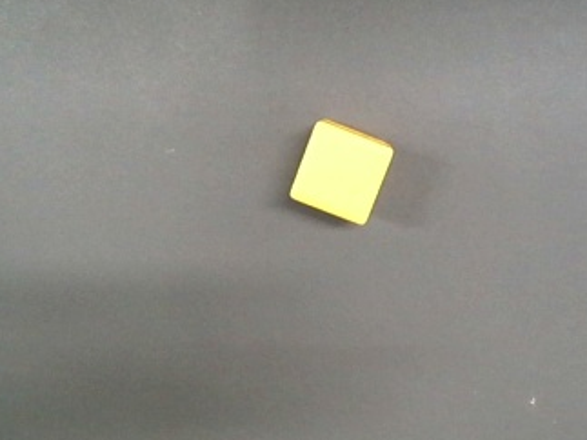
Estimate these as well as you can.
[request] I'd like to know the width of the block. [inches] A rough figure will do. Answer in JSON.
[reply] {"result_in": 2}
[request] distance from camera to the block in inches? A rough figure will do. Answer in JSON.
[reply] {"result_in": 17}
